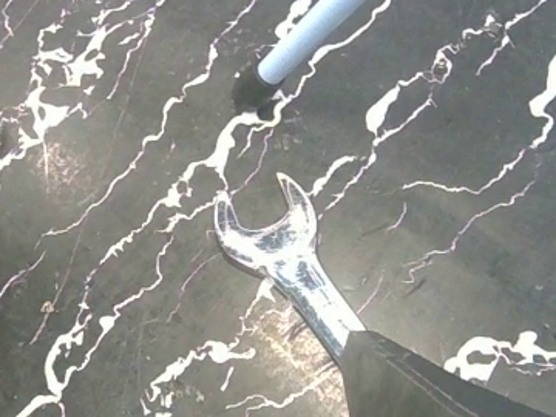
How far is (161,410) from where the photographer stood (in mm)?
291

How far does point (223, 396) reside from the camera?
0.292 meters

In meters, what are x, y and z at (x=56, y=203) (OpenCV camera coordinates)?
(-0.114, -0.003, 0.335)

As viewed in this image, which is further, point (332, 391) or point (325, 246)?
point (325, 246)

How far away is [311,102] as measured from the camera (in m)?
0.346

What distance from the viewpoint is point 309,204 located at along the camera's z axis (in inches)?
12.61

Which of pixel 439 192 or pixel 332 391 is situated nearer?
pixel 332 391

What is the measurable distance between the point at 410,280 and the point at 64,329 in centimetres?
16.2

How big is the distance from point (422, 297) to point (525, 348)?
1.78 inches

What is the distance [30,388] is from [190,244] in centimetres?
10.3

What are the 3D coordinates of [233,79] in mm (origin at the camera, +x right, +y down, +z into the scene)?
(-24, -67, 355)

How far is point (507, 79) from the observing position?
342 mm

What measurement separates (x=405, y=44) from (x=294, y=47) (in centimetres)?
7.7

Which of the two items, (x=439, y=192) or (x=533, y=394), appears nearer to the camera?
(x=533, y=394)

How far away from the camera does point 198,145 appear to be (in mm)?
341

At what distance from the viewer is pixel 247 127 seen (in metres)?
0.343

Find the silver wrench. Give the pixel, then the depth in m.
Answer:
[291,264], 0.308 m

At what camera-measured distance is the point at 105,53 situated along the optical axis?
1.208 ft
